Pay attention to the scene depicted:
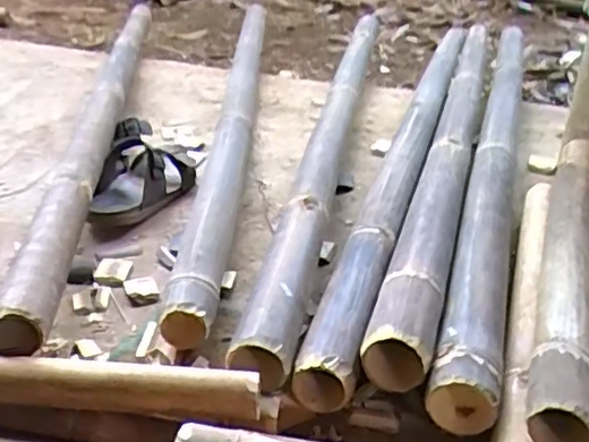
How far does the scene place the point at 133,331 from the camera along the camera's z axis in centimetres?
79.2

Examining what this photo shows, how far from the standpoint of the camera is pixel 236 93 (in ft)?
4.394

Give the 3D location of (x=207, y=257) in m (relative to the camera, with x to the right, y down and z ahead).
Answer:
(-0.105, 0.045, 0.826)

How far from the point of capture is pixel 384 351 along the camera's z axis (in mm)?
679

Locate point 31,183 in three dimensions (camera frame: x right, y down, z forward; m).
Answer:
(-0.414, -0.060, 1.059)

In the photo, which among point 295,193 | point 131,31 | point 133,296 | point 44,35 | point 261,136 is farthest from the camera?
point 44,35

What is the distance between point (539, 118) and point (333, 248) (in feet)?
2.367

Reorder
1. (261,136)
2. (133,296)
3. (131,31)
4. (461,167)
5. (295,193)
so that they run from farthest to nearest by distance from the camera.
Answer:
(131,31) → (261,136) → (461,167) → (295,193) → (133,296)

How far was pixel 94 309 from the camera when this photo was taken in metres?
0.819

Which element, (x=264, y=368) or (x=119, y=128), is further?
(x=119, y=128)

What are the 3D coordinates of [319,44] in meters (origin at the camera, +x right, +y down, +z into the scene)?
(0.086, -0.599, 2.328)

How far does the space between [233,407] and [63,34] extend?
1.900 m

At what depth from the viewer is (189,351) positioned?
2.495 ft

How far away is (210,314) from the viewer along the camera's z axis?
2.528ft

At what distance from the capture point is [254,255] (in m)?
0.940

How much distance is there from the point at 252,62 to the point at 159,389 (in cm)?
99.6

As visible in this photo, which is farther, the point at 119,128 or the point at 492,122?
the point at 492,122

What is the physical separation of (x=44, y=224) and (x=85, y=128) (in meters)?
0.284

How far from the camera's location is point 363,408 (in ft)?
2.312

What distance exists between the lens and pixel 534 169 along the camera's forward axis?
1.220m

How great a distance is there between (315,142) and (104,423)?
63.0 centimetres

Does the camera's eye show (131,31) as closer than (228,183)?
No

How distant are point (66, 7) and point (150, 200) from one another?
5.155ft
